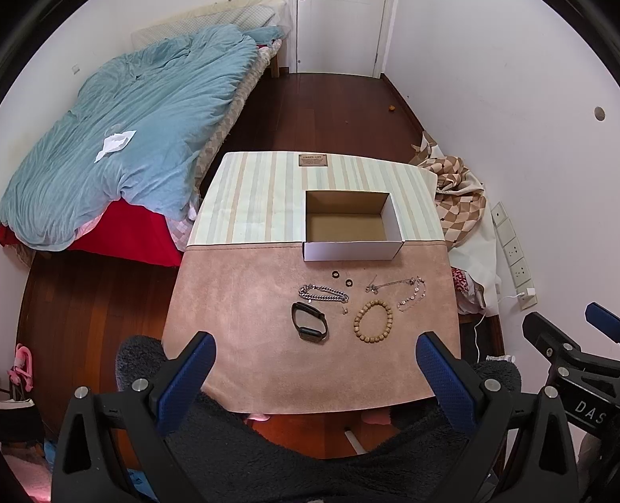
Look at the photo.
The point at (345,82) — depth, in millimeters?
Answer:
1905 mm.
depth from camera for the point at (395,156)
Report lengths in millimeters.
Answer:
1337 mm.
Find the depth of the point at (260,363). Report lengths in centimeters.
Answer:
37.1 cm.
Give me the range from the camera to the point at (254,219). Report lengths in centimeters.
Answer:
51.4 cm.
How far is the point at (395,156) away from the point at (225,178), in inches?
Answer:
44.2 in.
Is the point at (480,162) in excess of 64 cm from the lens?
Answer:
Yes.
